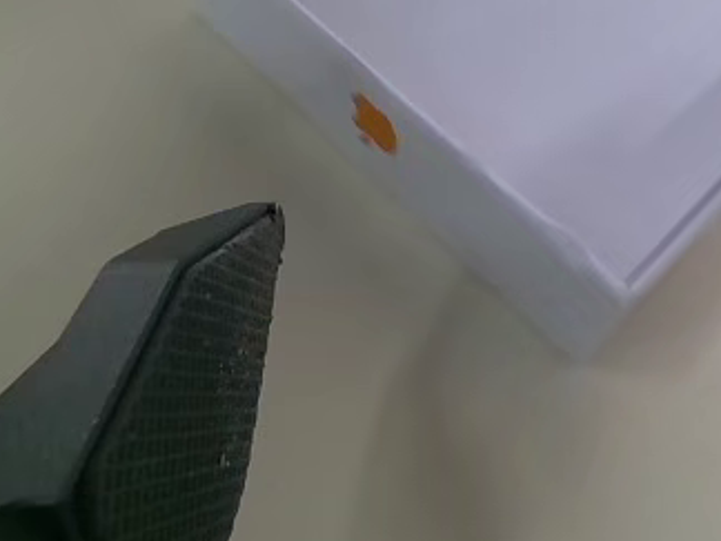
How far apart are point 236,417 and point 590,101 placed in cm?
10.6

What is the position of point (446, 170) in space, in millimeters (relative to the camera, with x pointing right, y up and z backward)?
(13, 16, -135)

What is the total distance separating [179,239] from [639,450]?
8.4 cm

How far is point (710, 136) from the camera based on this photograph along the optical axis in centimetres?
16.2

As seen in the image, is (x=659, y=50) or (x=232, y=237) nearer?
(x=232, y=237)

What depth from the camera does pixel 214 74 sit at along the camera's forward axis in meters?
0.16

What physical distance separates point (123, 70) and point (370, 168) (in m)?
0.05

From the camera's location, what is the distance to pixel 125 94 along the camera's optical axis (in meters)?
0.16

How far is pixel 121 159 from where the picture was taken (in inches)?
6.01

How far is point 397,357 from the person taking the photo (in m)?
0.14

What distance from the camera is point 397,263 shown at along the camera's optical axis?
14.9cm

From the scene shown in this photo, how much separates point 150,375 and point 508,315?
87mm

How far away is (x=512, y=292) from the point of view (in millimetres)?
144

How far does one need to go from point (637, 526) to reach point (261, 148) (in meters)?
0.09

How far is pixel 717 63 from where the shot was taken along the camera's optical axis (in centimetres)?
17.1

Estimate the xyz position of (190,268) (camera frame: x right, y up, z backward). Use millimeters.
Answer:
(-14, 0, -79)

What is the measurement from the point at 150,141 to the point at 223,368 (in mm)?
81

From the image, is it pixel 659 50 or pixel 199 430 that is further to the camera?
pixel 659 50

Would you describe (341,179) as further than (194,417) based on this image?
Yes

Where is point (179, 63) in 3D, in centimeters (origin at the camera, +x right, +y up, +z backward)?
(-3.3, 3.8, -16.2)

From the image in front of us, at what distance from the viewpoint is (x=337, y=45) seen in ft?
0.45
